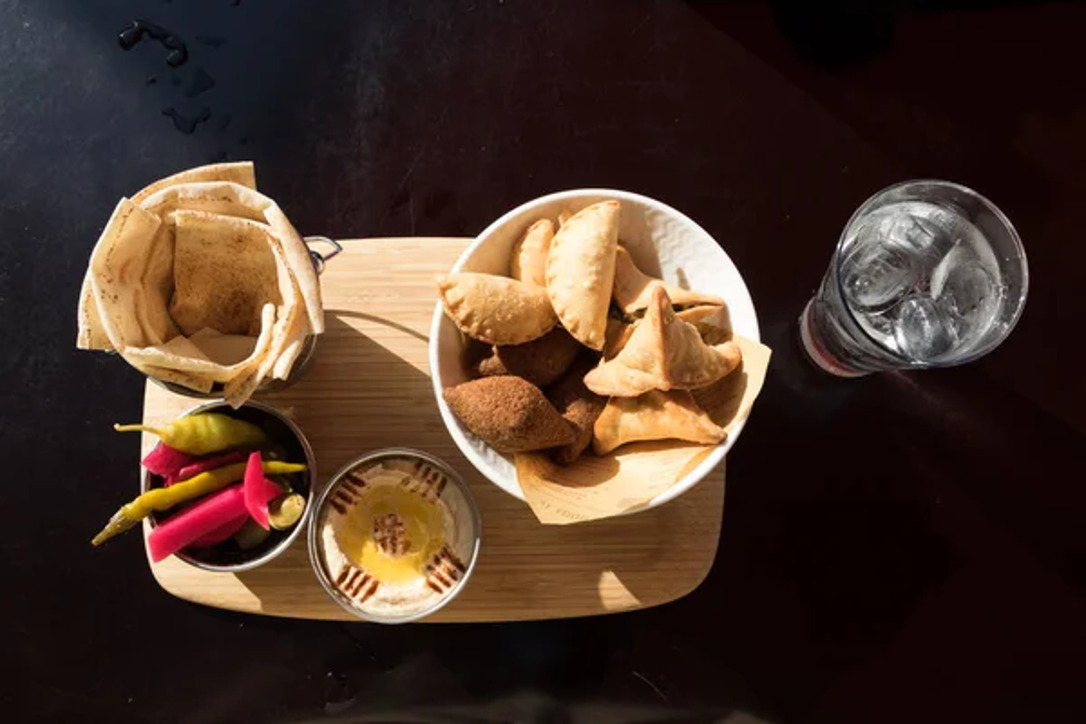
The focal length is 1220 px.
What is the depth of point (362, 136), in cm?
75.3
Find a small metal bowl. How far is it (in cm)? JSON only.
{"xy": [299, 482], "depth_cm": 63.8}
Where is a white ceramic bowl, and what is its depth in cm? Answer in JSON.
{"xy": [647, 247], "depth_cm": 63.5}
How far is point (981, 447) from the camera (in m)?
0.72
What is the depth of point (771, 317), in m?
0.73
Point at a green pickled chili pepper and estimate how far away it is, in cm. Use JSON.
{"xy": [181, 495], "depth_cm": 61.5}
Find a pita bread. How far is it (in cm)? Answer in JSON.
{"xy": [201, 283], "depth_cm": 62.1}
